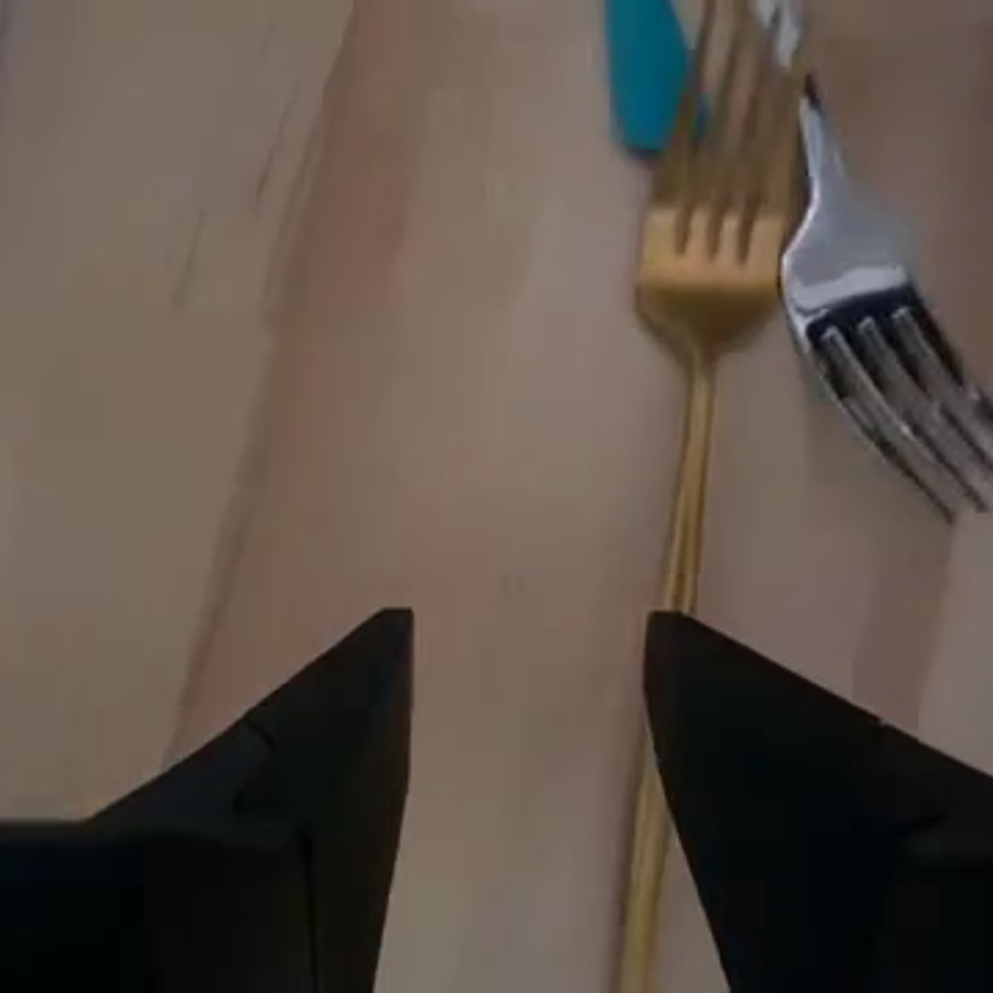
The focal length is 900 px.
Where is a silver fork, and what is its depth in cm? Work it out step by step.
Location: (881, 357)
Edges: (809, 363), (920, 295)
Span in the image = sqrt((920 - 809)^2 + (363 - 295)^2) = 130 px
Physical span: about 2.5 cm
Depth = focal length * physical span / span in the image = 900 * 2.5 / 130 = 17.3 cm
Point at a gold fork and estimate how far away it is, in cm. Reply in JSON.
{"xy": [721, 216], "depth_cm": 17.3}
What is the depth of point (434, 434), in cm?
17.5
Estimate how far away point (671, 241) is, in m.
0.17
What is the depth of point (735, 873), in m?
0.08
